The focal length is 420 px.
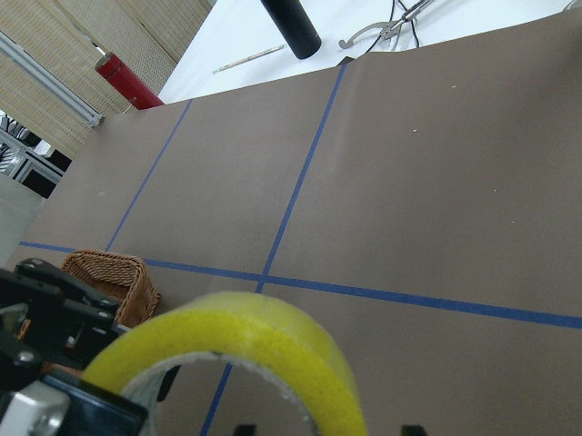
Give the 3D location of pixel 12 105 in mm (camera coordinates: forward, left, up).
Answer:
(1526, 1018, 405)

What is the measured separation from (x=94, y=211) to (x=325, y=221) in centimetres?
61.2

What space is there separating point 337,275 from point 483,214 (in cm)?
17.5

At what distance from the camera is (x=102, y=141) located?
112.3 centimetres

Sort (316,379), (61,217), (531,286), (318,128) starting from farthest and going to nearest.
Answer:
(61,217) → (318,128) → (531,286) → (316,379)

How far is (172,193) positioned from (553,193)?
0.618 meters

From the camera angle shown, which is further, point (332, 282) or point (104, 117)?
point (104, 117)

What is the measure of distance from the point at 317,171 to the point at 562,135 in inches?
11.95

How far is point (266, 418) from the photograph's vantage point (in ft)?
1.487

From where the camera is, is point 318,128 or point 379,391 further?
point 318,128

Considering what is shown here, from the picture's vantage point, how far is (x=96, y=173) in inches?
40.55

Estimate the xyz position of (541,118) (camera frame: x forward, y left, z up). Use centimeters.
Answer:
(46.9, -28.1, 11.0)

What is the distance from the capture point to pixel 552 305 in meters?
0.367

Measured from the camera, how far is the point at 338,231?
0.537 meters

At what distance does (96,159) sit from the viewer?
1.074 metres

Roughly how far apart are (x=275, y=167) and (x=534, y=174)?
0.368 metres

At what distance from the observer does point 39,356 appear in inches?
6.95

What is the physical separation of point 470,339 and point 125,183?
0.779 m

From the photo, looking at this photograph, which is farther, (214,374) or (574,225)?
(214,374)

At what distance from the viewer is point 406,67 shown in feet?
2.079

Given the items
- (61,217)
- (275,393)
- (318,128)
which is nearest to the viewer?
(275,393)

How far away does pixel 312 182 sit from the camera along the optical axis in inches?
24.05

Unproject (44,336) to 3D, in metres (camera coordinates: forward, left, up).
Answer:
(0.239, 0.141, -0.069)
